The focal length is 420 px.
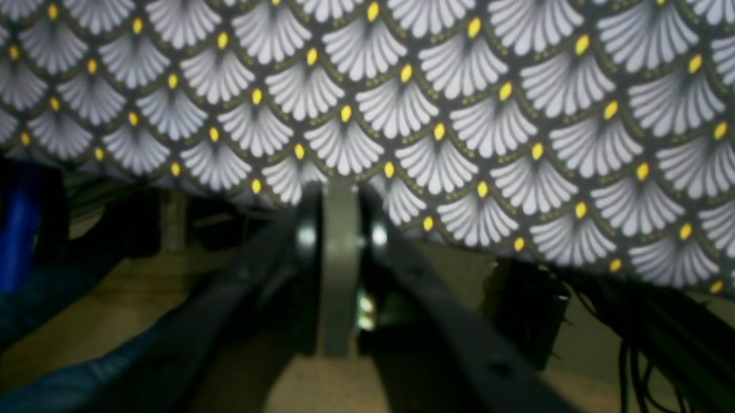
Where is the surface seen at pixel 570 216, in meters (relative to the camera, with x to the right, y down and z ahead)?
(0.081, 0.004, 0.176)

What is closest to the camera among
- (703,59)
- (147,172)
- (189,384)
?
(189,384)

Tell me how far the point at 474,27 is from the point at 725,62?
87mm

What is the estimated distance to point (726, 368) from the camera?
382 mm

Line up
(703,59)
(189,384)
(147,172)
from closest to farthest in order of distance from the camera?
(189,384) < (703,59) < (147,172)

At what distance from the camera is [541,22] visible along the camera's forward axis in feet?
0.528

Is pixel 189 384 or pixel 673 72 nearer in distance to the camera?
pixel 189 384

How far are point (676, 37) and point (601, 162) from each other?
0.047 metres

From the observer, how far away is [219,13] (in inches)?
6.70

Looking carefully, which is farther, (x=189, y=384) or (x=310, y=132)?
(x=310, y=132)

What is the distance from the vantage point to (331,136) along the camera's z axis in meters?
0.178

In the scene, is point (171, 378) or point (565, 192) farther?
point (565, 192)

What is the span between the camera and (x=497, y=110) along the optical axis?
0.169 meters

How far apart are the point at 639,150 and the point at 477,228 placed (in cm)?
6.5

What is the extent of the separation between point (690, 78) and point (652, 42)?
0.062ft

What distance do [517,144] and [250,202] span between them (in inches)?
4.53

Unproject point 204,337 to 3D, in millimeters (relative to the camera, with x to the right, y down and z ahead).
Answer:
(-27, 22, 67)

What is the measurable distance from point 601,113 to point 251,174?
0.141m

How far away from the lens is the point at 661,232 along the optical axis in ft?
0.568

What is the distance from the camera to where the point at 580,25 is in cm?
16.0

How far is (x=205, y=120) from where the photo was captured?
18.1 cm

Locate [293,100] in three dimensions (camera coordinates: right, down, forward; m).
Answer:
(-0.032, -0.044, 0.176)

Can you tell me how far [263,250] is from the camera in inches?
3.62
